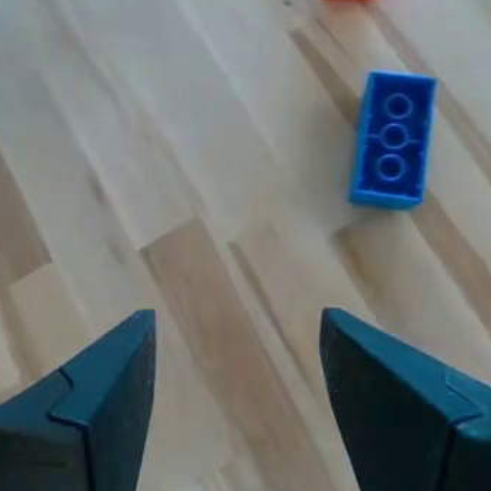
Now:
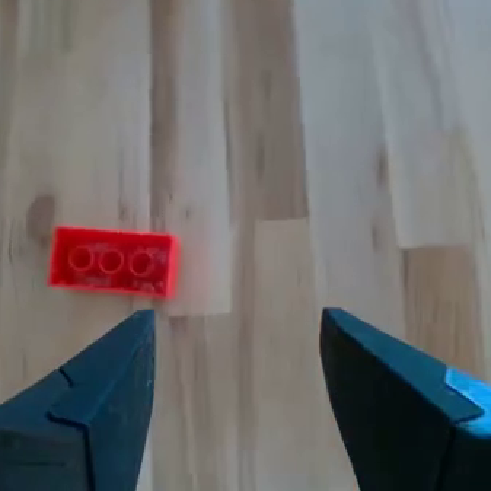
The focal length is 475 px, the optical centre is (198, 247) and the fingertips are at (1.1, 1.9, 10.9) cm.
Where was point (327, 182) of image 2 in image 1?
[55, 221]
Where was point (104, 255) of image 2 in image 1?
out of view
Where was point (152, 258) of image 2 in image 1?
out of view
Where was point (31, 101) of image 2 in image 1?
out of view
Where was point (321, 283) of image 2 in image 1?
[85, 313]
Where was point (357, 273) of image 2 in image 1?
[113, 289]
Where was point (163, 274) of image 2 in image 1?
out of view
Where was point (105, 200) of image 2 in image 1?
out of view
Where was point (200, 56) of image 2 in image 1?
out of view
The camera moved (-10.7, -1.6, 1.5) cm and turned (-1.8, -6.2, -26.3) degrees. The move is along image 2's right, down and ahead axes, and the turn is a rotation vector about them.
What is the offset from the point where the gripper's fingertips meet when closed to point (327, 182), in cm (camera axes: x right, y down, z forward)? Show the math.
Same point in image 1: (55, 221)
Lens distortion: small
Without the rotation = (55, 221) rotated by (1.8, 6.2, 26.3) degrees = (136, 159)
Disparity in x = 136 - 327 = -191 px
Pixels from centre = 136 - 198 = -62 px
Depth = (focal length * move right - pixels from centre * move ahead) / disparity = (475 * (-10.7) - (-62) * 1.5) / (-191) = (-5082.5 - (-93)) / (-191) = -4989.5 / (-191) = 26.1 cm
Right of the camera = (x - centre x) * depth / focal length = (327 - 198) * 26.1 / 475 = 7.1 cm
Down from the camera = (y - centre y) * depth / focal length = (182 - 247) * 26.1 / 475 = -3.6 cm
From the fingertips = (right, down, depth) - fingertips = (7.1, -3.6, 26.1) - (1.1, 1.9, 10.9) = (6.0, -5.5, 15.2) cm
Is that point where the fingertips would close? no
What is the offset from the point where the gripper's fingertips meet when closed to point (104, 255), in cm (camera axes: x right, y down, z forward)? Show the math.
Same point in image 1: out of view, so can't triangulate
Estimated depth: about 24.6 cm
Right of the camera = (x - centre x) * depth / focal length = (104 - 198) * 24.6 / 475 = -4.9 cm
Down from the camera = (y - centre y) * depth / focal length = (255 - 247) * 24.6 / 475 = 0.4 cm
From the fingertips = (right, down, depth) - fingertips = (-4.9, 0.4, 24.6) - (1.1, 1.9, 10.9) = (-6.0, -1.5, 13.7) cm
Is that point where the fingertips would close? no
